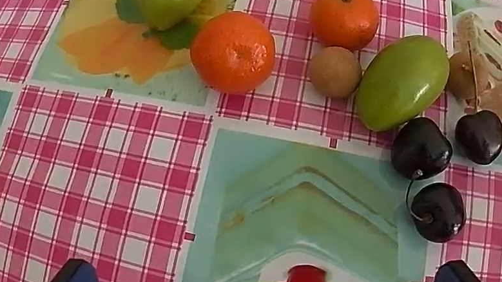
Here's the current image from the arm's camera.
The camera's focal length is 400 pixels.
If the robot pushed the tangerine at x=234, y=49 sideways toward the brown fruit at x=335, y=72, would it push to the left or right, as seen by the camera? -> right
With only rightward moves allowed in the camera's view, which of the tangerine at x=234, y=49 or the green fruit at x=406, y=75 should be moved to close the gap between them? -> the tangerine
Suppose the lens faces north horizontally: is the brown fruit at x=335, y=72 more to the west or east of the image centre? -> east
